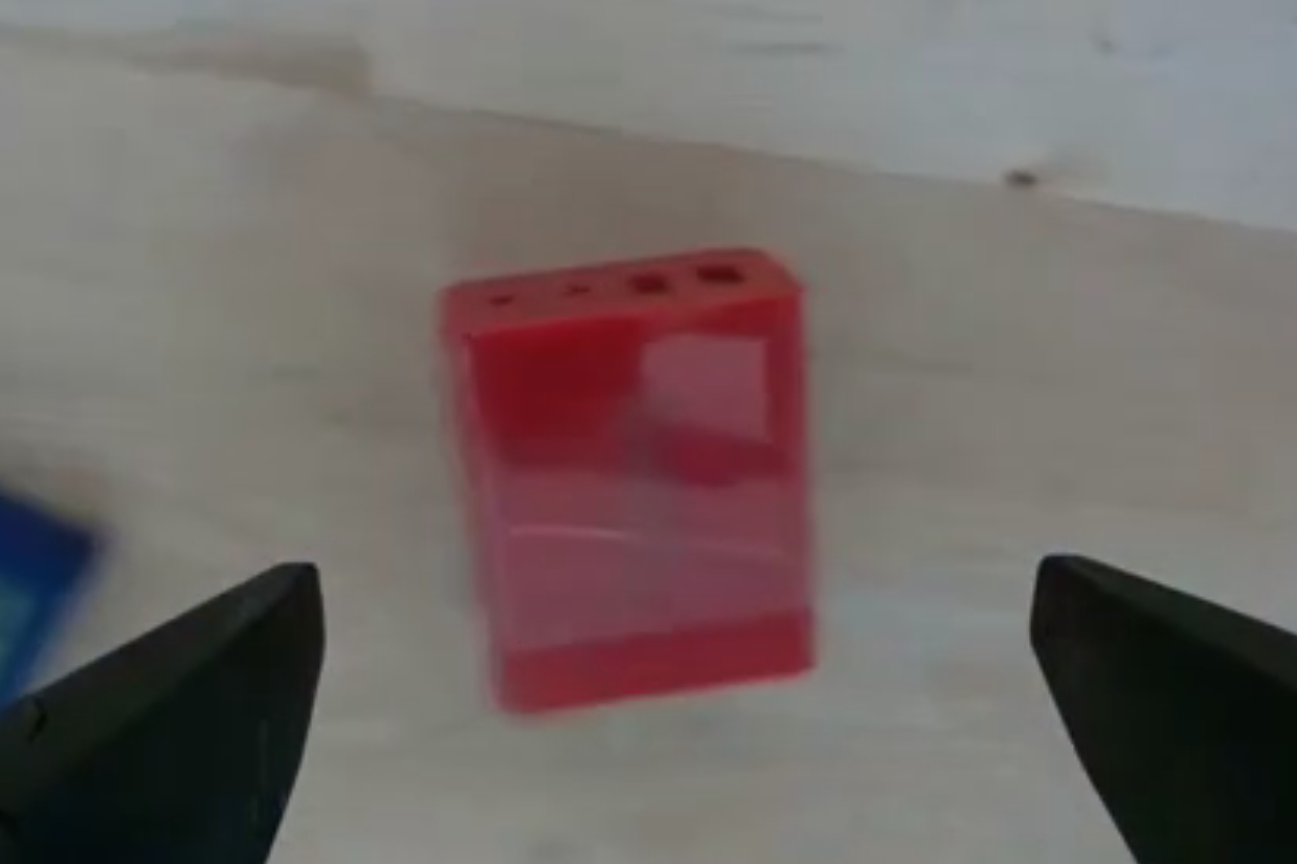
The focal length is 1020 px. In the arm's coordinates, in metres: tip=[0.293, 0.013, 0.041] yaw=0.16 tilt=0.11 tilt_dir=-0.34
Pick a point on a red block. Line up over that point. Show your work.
Red block: pixel (635, 482)
Where the gripper would land: (646, 510)
Gap right in the picture ≈ -0.001 m
Gap up in the picture ≈ 0.004 m
Picture right, in the arm's axes = (cos(yaw), sin(yaw)) = (cos(0.16), sin(0.16)) = (0.987, 0.159)
Picture up, in the arm's axes = (-sin(yaw), cos(yaw)) = (-0.159, 0.987)
Move = gap right × picture right + gap up × picture up = -0.001 × (0.987, 0.159) + 0.004 × (-0.159, 0.987) = (-0.002, 0.004) m
New position = tip + move = (0.293, 0.013) + (-0.002, 0.004) = (0.291, 0.017) m
Distance to move = √((-0.002)² + 0.004²) = 0.004 m
Lined up before the move (within 0.02 m)? 0.004 < 0.02, so yes
